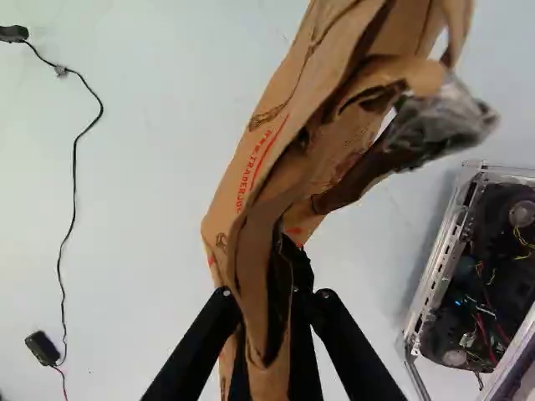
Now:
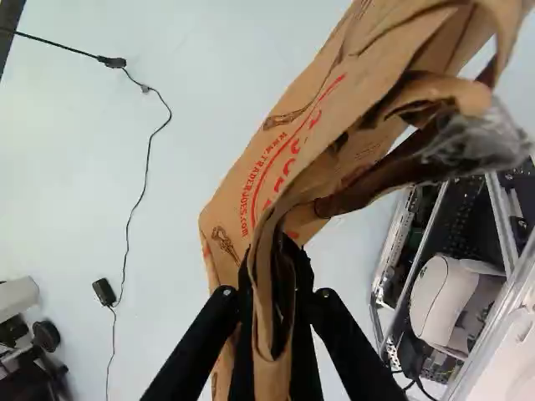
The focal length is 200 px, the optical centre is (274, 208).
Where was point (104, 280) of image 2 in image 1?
[41, 333]
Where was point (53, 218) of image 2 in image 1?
out of view
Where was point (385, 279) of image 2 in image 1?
[424, 326]
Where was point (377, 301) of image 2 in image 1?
[413, 352]
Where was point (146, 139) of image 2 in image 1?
[69, 145]
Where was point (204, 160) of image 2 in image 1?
[159, 173]
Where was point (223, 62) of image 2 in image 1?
[177, 26]
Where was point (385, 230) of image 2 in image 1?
[416, 258]
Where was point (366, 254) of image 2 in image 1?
[391, 289]
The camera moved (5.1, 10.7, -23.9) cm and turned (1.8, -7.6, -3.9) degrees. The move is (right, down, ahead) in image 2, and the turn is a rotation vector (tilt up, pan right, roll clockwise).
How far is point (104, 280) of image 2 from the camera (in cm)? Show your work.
Same point in image 1: (41, 333)
Lens distortion: too large to triangulate
Depth by eye ≈ 131.1 cm
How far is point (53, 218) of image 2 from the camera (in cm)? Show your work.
Same point in image 1: out of view, so can't triangulate
Depth by eye ≈ 140.6 cm
